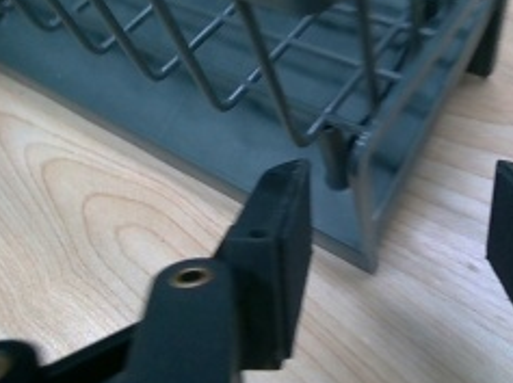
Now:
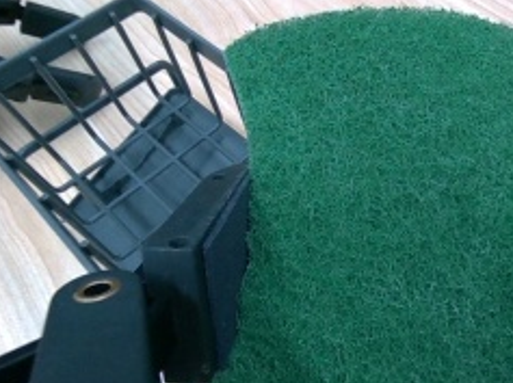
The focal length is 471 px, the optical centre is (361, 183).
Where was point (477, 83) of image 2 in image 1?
out of view
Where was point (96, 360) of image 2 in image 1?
on the gripper
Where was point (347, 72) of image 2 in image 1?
out of view
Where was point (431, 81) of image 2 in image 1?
out of view
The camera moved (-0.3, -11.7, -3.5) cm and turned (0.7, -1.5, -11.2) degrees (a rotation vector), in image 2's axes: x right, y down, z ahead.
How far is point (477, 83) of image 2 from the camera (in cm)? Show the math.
In image 1: out of view, so can't triangulate
Depth: about 9.5 cm
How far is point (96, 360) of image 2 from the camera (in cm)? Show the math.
In image 1: it moves with the camera, so can't triangulate
Depth: about 5.3 cm
